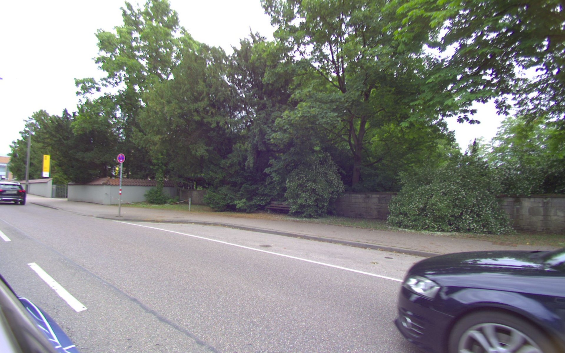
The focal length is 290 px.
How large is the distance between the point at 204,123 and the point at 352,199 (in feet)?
32.2

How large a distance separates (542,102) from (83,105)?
27162 millimetres

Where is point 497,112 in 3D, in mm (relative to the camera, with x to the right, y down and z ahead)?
(8209, -2302, 10988)

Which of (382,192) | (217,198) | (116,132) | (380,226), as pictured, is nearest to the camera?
(380,226)

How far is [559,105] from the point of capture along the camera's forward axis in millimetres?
12780

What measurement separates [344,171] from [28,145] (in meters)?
53.8

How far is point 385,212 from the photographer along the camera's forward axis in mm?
14142

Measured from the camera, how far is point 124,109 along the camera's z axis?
76.8 feet

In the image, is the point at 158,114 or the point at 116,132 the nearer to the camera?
the point at 158,114

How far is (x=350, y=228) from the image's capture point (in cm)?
1135

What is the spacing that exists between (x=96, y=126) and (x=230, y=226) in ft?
51.4

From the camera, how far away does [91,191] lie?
76.8 ft

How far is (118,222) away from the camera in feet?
42.1

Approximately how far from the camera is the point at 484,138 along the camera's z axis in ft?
234

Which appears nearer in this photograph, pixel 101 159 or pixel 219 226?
pixel 219 226

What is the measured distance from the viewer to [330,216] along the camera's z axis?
1562 centimetres

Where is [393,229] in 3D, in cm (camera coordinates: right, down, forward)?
(425, 192, 1084)

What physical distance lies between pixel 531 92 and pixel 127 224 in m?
18.1

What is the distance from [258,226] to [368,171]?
6.95 m

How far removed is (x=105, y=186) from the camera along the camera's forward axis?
21807mm

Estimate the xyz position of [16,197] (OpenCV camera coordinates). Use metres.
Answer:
(-17.54, 1.45, 19.68)

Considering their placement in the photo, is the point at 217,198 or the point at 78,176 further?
the point at 78,176

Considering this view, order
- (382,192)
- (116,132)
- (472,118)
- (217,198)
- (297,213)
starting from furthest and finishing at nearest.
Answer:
(116,132)
(217,198)
(297,213)
(382,192)
(472,118)
